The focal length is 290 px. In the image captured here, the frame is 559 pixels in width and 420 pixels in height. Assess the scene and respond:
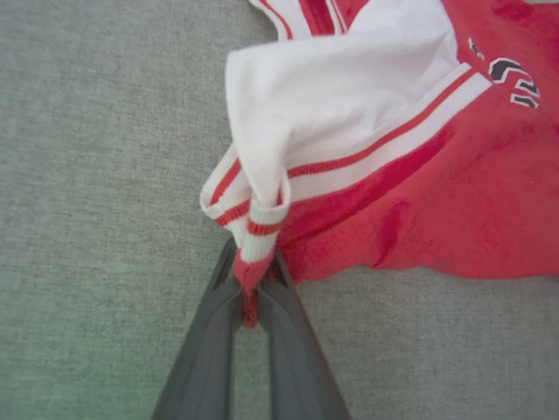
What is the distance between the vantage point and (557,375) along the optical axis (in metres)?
0.149

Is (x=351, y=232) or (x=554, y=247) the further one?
(x=554, y=247)

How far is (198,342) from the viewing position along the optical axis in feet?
0.201

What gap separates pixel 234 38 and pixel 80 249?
0.112 m

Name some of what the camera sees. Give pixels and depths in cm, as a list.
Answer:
- garment [472, 192]: 14.1 cm

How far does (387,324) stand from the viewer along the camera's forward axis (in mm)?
118

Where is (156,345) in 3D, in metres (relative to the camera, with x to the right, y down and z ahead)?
(-0.041, 0.045, 0.089)

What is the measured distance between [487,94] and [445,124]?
46 mm

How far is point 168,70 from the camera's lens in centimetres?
11.7

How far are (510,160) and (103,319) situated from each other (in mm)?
204

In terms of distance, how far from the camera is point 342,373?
0.107 meters

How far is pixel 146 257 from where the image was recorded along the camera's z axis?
94 mm

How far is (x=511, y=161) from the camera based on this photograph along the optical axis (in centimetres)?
15.8

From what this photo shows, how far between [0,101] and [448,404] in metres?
0.215

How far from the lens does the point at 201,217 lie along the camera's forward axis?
103mm

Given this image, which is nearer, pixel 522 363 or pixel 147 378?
pixel 147 378

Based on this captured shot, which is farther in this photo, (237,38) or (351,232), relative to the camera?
(237,38)

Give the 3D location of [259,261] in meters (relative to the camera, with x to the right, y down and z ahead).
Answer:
(-0.006, 0.014, 0.080)
